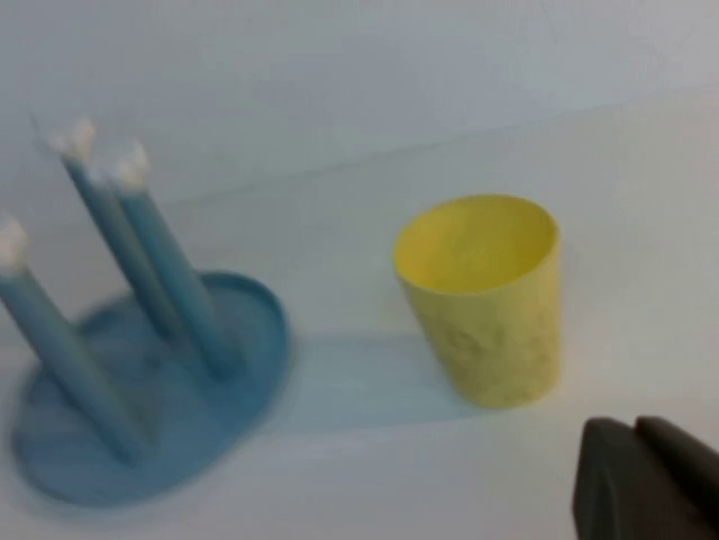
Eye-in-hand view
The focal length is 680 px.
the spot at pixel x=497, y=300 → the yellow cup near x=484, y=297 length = 0.6 centimeters
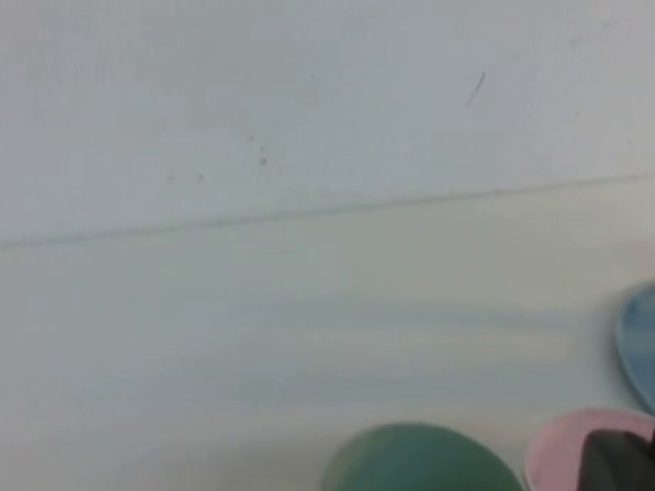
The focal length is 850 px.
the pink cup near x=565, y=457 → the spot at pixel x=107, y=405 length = 23.4 centimeters
